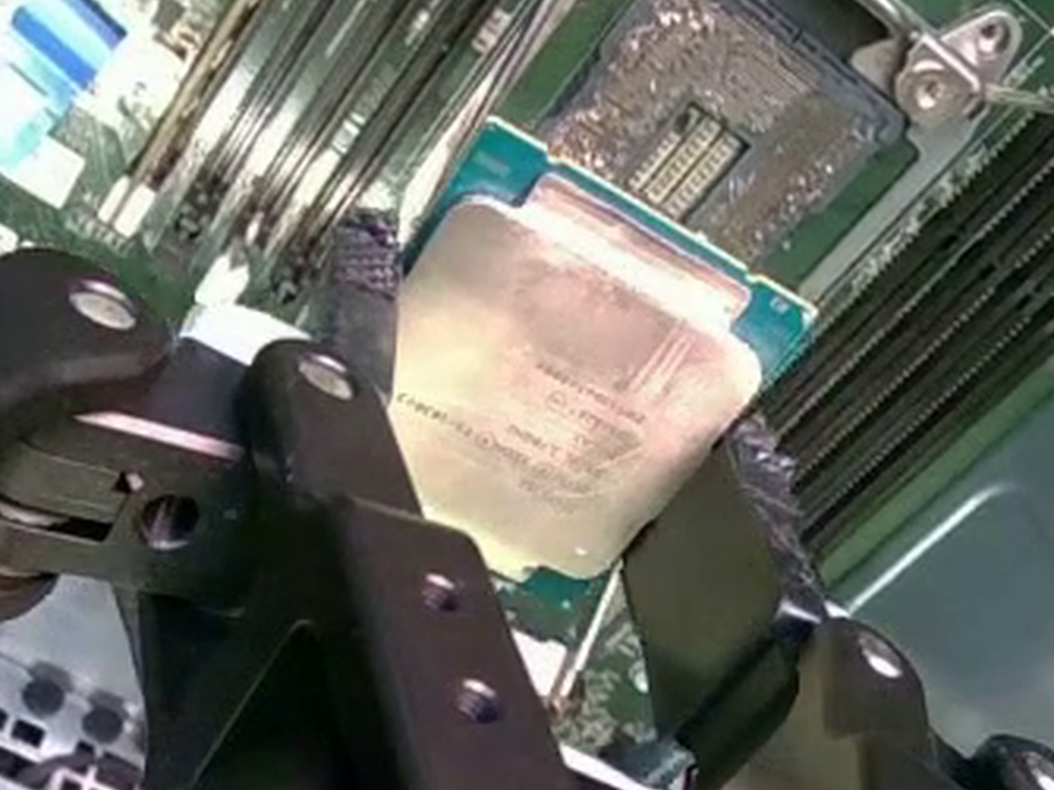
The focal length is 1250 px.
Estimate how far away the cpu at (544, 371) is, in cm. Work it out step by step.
Real size ~ 4.2 cm
Edge pixels: (399, 286), (697, 461)
Size in the image = sqrt((697 - 399)**2 + (461 - 286)**2) = 346 px
Distance = focal length * real size / size in the image = 1250 * 4.2 / 346 = 15.2 cm
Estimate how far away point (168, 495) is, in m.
0.11
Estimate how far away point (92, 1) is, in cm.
21.0
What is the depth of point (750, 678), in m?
0.13
